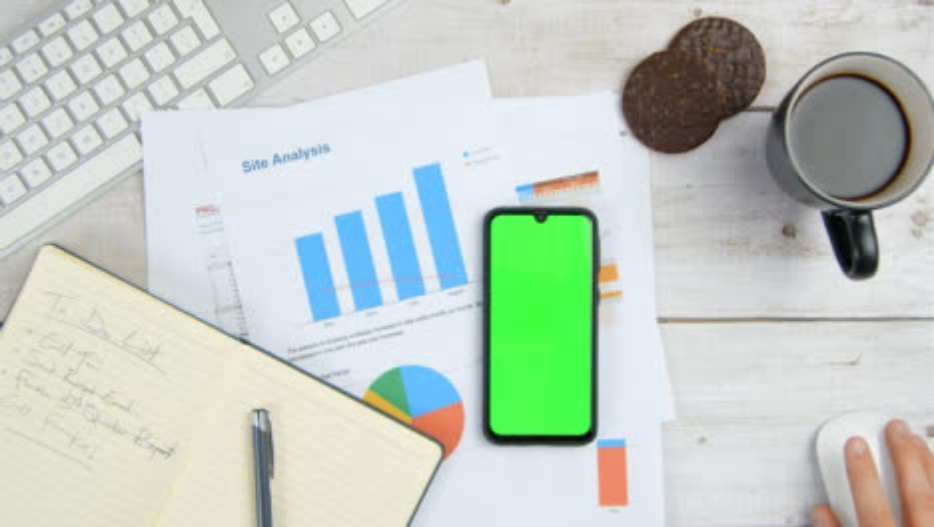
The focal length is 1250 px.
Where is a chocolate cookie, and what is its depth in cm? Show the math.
Pixel: (673, 100)
Edge pixels: (659, 150), (685, 52)
Apparent span = √((685 - 659)² + (150 - 52)²) = 101 px
Real span ≈ 6.7 cm
Distance from the camera = focal length · real span / apparent span = 1250 · 6.7 / 101 = 82.9 cm
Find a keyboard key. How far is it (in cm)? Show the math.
Pixel: (204, 64)
Edge pixels: (178, 80), (232, 48)
Apparent span = √((232 - 178)² + (80 - 48)²) = 63 px
Real span ≈ 4.1 cm
Distance from the camera = focal length · real span / apparent span = 1250 · 4.1 / 63 = 81.3 cm
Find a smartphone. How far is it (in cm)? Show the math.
Pixel: (541, 324)
Edge pixels: (539, 442), (541, 208)
Apparent span = √((541 - 539)² + (442 - 208)²) = 234 px
Real span ≈ 15.4 cm
Distance from the camera = focal length · real span / apparent span = 1250 · 15.4 / 234 = 82.3 cm
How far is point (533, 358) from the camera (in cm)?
82.6
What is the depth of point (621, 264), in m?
0.834
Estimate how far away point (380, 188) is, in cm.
83.1
